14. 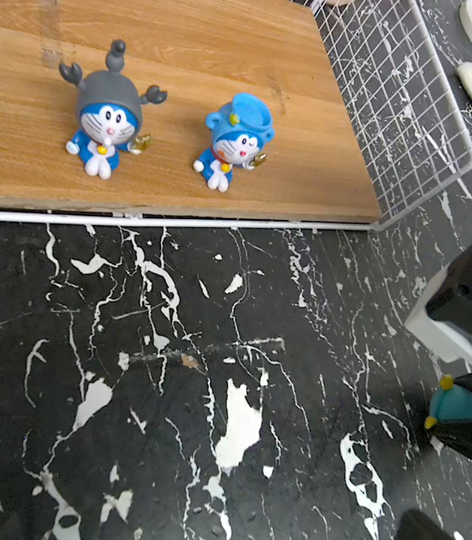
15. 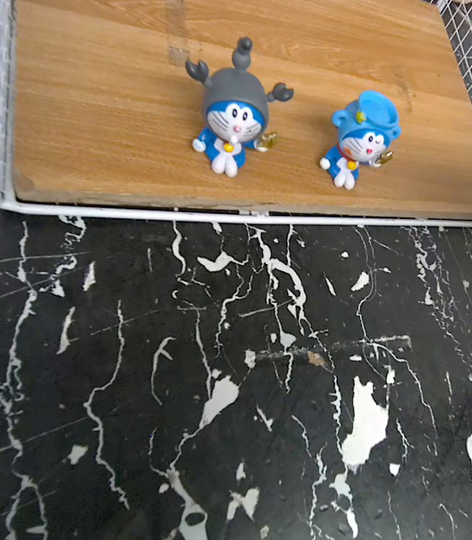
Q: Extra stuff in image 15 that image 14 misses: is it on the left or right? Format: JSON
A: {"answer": "left"}
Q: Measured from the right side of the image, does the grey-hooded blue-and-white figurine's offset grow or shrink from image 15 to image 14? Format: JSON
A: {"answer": "grow"}
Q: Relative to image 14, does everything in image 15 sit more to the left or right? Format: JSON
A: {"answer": "right"}
